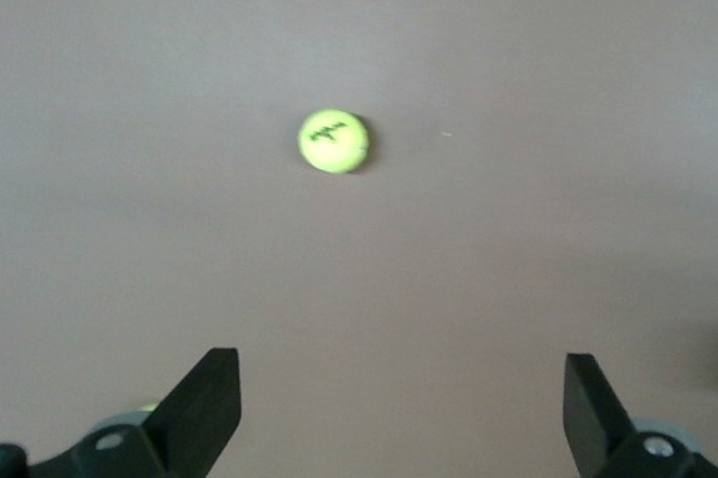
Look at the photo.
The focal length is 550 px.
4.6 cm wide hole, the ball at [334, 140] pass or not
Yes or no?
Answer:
no
